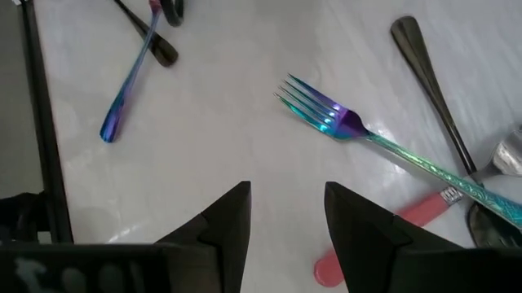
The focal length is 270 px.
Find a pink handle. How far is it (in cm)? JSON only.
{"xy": [412, 213], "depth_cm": 17.1}
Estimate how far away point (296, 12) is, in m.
0.223
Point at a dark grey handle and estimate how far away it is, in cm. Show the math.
Position in the image: (428, 73)
Opposite edges: (399, 18), (475, 171)
Apparent size = sqrt((475 - 399)^2 + (171 - 18)^2) = 171 px
Real size: about 12.3 cm
Distance = focal length * real size / apparent size = 270 * 12.3 / 171 = 19.4 cm
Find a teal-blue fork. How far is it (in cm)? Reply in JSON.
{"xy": [351, 125], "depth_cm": 18.8}
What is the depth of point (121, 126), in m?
0.242
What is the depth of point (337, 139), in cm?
19.8
